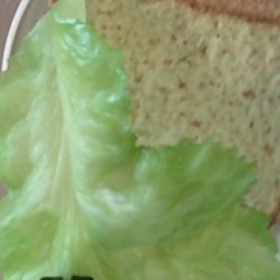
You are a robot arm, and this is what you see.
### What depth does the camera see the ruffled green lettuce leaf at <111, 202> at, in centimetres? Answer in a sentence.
The ruffled green lettuce leaf at <111, 202> lies at roughly 15.4cm from the camera.

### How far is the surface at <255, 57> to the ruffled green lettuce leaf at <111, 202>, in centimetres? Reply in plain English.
Straight-line distance, the surface at <255, 57> to the ruffled green lettuce leaf at <111, 202>: 7.3cm.

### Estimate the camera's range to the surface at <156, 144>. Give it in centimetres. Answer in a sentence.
Looking through the camera, the surface at <156, 144> is about 20.7cm away.

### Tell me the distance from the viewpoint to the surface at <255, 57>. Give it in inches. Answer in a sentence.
From the viewpoint of this photo, the surface at <255, 57> is 7.0in away.

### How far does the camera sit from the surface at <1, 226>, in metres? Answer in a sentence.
Along the camera's viewing axis, the surface at <1, 226> is 0.164m out.

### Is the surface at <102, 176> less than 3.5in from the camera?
no

